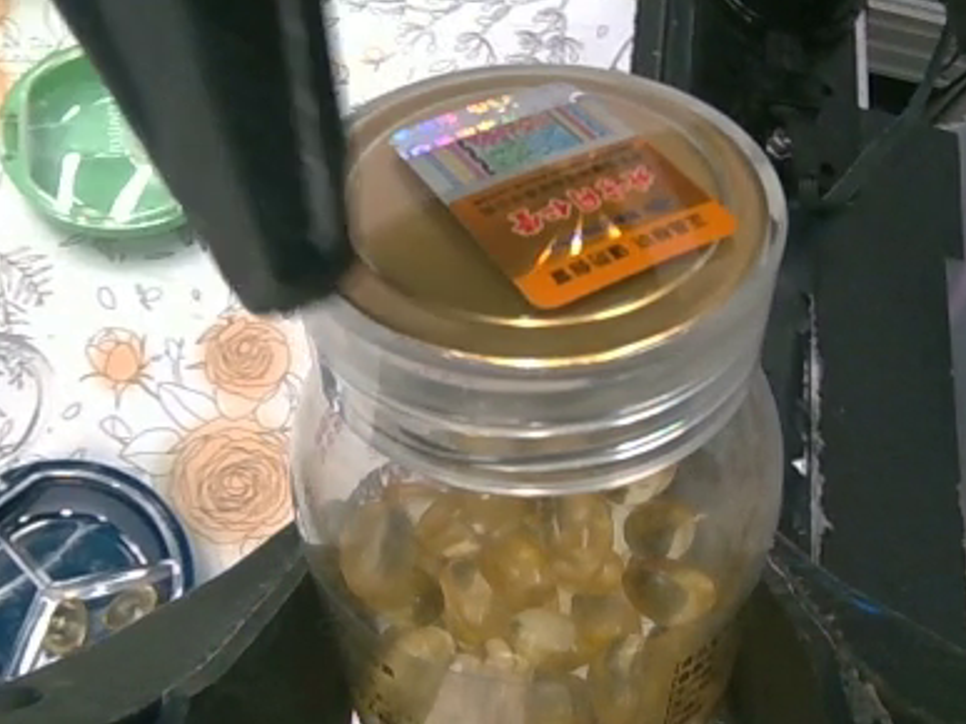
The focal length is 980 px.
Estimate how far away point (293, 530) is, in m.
0.12
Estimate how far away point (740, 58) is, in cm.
39.3
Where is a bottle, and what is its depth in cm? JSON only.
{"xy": [537, 433], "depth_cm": 7.0}
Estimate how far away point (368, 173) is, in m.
0.08
